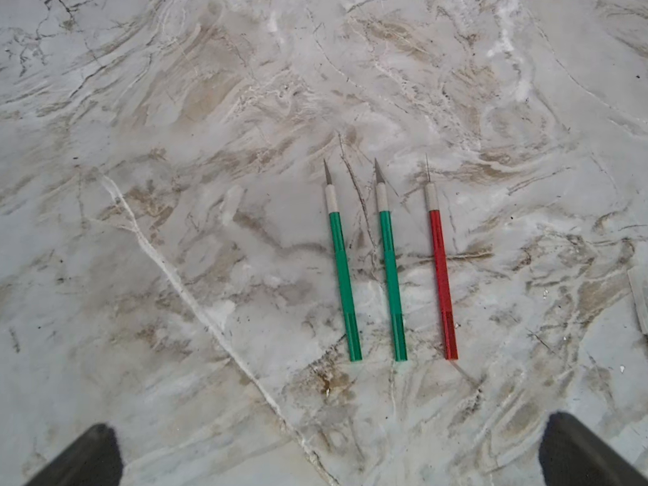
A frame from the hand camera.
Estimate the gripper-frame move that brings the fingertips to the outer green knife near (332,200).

0.006 m to the right; 0.048 m down; 0.210 m forward

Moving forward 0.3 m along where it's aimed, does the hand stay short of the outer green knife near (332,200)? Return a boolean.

False

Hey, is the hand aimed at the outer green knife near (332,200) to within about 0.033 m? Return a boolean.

False

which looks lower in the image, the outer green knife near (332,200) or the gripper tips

The gripper tips

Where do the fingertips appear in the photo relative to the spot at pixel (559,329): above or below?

Below

